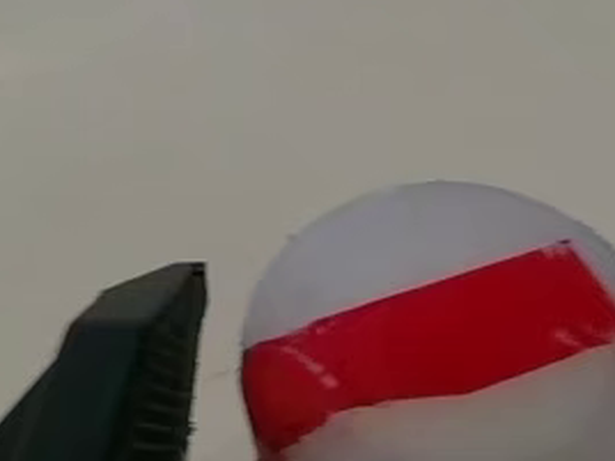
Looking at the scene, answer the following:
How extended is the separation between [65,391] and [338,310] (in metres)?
0.023

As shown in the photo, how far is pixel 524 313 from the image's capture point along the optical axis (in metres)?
0.072

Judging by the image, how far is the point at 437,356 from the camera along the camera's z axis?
0.231 feet

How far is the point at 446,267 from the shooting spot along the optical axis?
3.02 inches

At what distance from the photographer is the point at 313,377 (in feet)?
0.239

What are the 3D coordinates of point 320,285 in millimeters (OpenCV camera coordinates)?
(1, 5, 79)

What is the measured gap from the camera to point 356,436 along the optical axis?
0.070 m

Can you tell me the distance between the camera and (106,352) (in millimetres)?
74

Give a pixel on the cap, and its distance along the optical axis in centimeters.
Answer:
(464, 388), 6.9 centimeters

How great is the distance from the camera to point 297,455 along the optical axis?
7.3 centimetres

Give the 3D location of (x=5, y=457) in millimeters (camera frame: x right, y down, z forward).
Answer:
(-22, 17, 66)

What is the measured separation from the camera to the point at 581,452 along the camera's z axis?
2.64 inches
